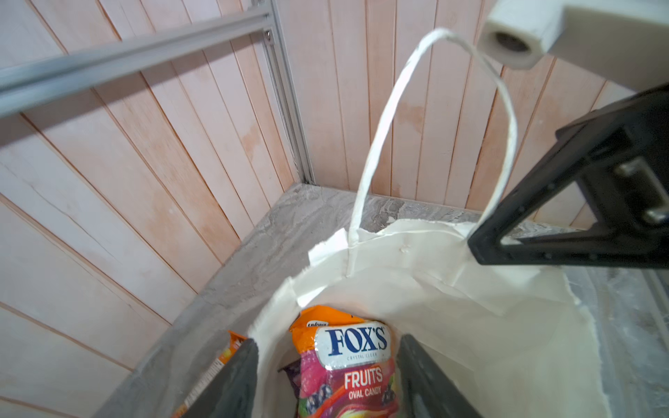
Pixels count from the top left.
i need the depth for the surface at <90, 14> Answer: Estimated at 28.3 centimeters.
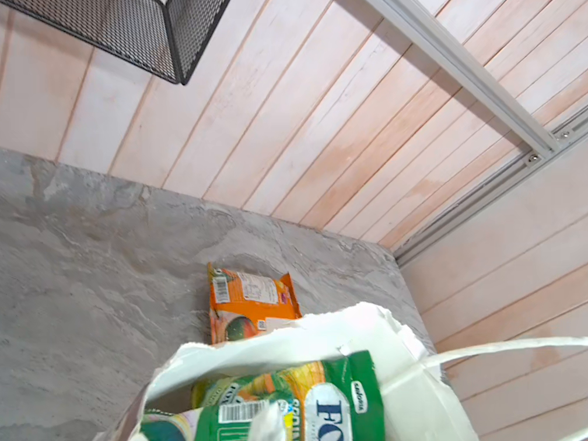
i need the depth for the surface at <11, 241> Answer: Estimated at 40.2 centimeters.
